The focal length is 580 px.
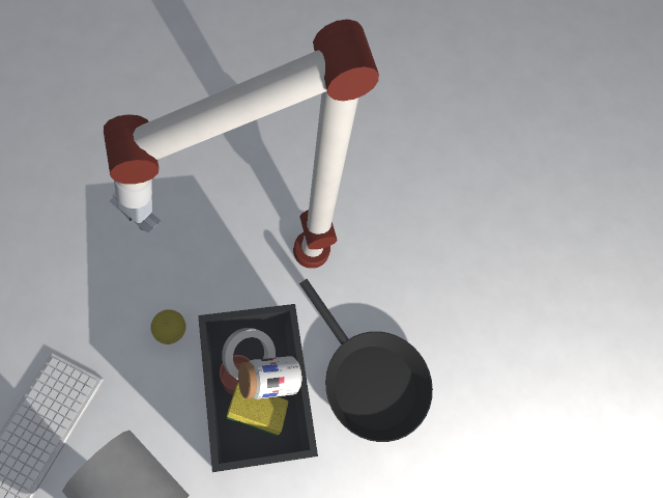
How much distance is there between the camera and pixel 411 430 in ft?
4.145

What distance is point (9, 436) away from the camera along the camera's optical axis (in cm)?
116.2

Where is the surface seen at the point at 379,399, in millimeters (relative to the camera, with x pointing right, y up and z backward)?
(108, -340, -1315)

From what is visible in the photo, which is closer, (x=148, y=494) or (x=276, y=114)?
(x=148, y=494)

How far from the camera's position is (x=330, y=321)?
1310mm

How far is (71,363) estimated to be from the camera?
1.234 metres

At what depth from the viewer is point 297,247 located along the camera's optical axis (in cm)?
138.2

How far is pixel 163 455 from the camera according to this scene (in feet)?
3.968

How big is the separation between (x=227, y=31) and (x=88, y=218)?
0.665 meters

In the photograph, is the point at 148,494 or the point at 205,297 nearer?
the point at 148,494

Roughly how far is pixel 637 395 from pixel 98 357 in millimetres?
1249

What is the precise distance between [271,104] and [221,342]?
0.713 metres

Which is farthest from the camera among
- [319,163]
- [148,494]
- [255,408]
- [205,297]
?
[205,297]

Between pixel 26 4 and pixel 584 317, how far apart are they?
67.01 inches

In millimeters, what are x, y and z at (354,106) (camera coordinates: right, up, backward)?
(32, 199, -811)

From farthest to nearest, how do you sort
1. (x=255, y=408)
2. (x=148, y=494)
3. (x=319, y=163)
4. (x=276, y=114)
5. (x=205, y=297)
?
(x=276, y=114)
(x=205, y=297)
(x=255, y=408)
(x=319, y=163)
(x=148, y=494)

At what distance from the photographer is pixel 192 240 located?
138.7cm

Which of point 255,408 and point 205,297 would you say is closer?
point 255,408

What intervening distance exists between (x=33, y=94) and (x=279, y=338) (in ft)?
2.984

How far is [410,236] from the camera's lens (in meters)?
1.474

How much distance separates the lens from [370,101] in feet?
5.253

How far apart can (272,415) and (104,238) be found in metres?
0.598

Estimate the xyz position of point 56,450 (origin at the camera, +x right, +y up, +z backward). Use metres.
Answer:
(-0.574, -0.421, -1.169)
